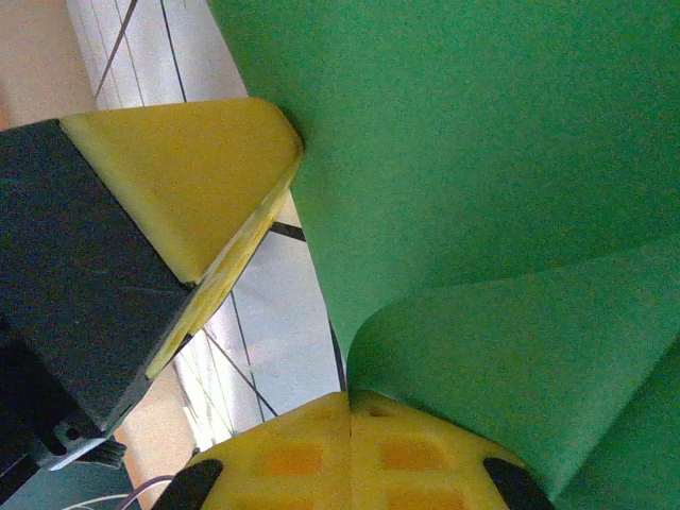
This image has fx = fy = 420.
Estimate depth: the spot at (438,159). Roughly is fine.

Roughly 0.07 m.

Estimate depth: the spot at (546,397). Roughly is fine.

Roughly 0.06 m.

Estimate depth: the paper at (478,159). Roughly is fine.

Roughly 0.06 m.

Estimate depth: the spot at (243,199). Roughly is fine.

Roughly 0.08 m.

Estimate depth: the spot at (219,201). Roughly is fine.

Roughly 0.08 m.

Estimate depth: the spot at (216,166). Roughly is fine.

Roughly 0.08 m.

